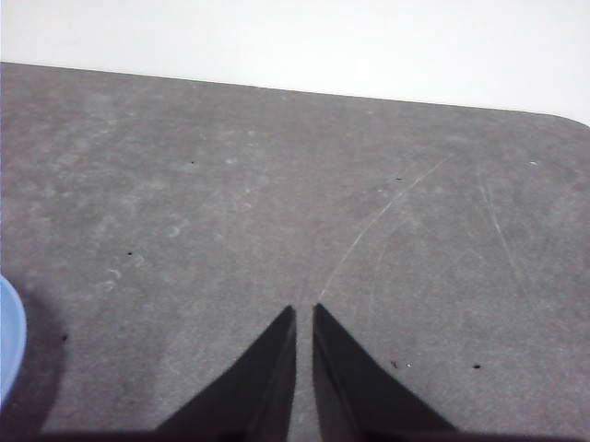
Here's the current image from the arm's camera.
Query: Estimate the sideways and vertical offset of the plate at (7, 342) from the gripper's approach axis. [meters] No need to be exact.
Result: left 0.16, down 0.07
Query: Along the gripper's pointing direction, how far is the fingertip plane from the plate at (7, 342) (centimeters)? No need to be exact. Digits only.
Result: 8
